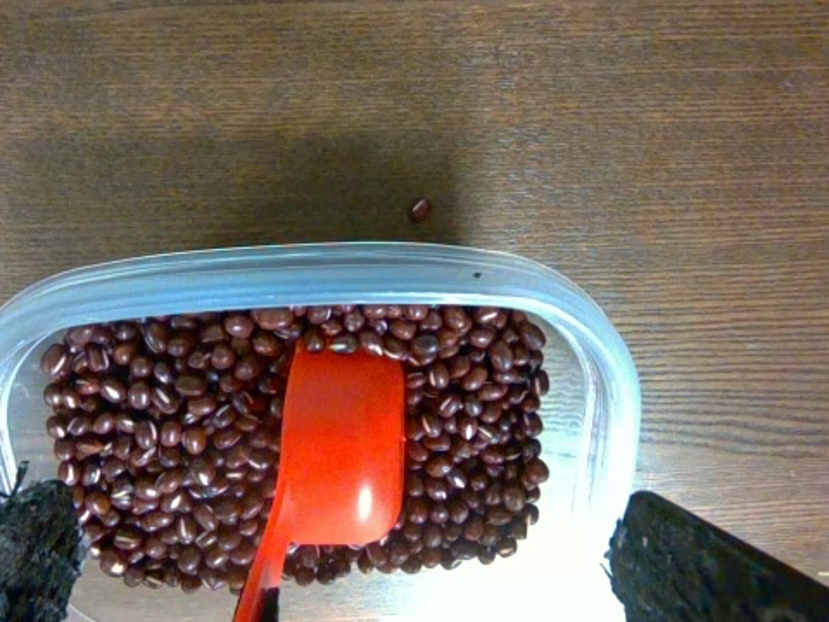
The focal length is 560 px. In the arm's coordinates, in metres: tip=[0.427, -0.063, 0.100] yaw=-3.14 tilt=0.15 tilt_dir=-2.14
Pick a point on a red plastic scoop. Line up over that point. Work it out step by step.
Red plastic scoop: at (342, 460)
Where the gripper would land: (339, 394)
Offset right in the picture ~ 0.000 m
Offset up in the picture ~ -0.015 m
Picture right, in the arm's axes = (cos(yaw), sin(yaw)) = (cos(-3.14), sin(-3.14)) = (-1.000, -0.002)
Picture up, in the arm's axes = (-sin(yaw), cos(yaw)) = (0.002, -1.000)
Move = offset right * picture right + offset up * picture up = 0.000 * (-1.000, -0.002) + (-0.015) * (0.002, -1.000) = (0.000, 0.015) m
New position = tip + move = (0.427, -0.063) + (0.000, 0.015) = (0.427, -0.048) m
Length of the move = sqrt(0.000**2 + 0.015**2) = 0.015 m
Already lined up (within 0.02 m)? 0.015 < 0.02, so yes
